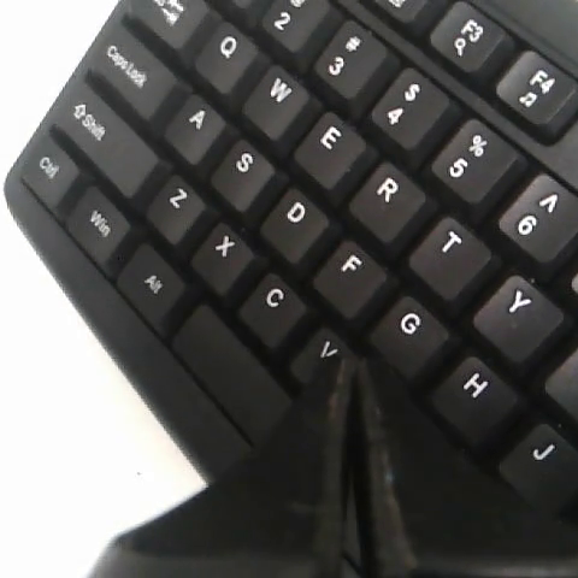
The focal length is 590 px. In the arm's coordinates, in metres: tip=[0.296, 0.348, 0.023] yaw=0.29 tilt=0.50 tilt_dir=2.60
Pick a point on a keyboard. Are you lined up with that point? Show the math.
Keyboard: at (471, 193)
Going straight down, the gripper lands at: (378, 412)
Offset right in the picture ≈ 0.020 m
Offset up in the picture ≈ 0.050 m
Picture right, in the arm's axes = (cos(yaw), sin(yaw)) = (cos(0.29), sin(0.29)) = (0.958, 0.286)
Picture up, in the arm's axes = (-sin(yaw), cos(yaw)) = (-0.286, 0.958)
Move = offset right × picture right + offset up × picture up = 0.020 × (0.958, 0.286) + 0.050 × (-0.286, 0.958) = (0.005, 0.054) m
Goal = tip + move = (0.296, 0.348) + (0.005, 0.054) = (0.301, 0.402) m
Distance to move = √(0.005² + 0.054²) = 0.054 m
Lined up (within 0.02 m)? 0.054 ≥ 0.02, so no
